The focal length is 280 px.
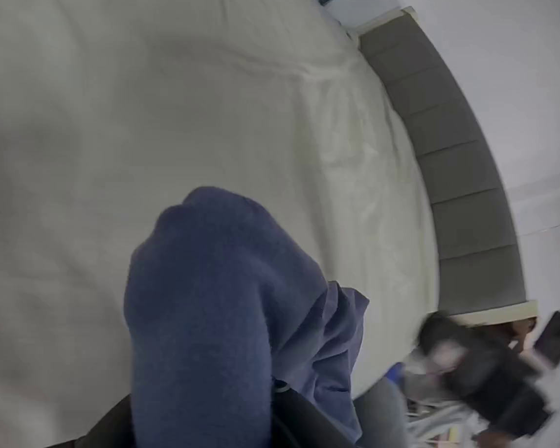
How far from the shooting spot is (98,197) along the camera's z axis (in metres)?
0.110

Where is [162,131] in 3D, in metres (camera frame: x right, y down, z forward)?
(-0.067, -0.057, 0.150)

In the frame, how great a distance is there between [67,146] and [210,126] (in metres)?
0.102

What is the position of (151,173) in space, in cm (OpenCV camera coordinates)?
(-6.8, -2.8, 13.8)

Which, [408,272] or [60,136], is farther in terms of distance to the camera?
[408,272]

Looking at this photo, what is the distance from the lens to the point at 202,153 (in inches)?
6.82

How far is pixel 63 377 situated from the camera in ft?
0.256

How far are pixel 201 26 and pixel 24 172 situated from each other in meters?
0.200

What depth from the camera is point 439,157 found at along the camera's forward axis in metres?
0.785

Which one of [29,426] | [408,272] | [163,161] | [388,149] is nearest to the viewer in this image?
[29,426]

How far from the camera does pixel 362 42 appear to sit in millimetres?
999

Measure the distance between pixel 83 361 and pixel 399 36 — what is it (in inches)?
50.37

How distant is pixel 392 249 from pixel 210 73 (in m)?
0.409

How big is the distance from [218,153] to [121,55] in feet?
0.307

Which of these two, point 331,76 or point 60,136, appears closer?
point 60,136

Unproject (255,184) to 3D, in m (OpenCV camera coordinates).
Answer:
(-0.018, -0.030, 0.210)

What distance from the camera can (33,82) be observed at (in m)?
0.087

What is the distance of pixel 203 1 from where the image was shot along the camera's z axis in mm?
217

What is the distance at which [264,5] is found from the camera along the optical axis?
34.4 cm

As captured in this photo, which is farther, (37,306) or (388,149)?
(388,149)

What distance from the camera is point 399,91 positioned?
887mm

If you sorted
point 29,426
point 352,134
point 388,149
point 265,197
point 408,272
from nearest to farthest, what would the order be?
point 29,426, point 265,197, point 352,134, point 408,272, point 388,149

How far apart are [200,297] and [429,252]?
79.6 centimetres
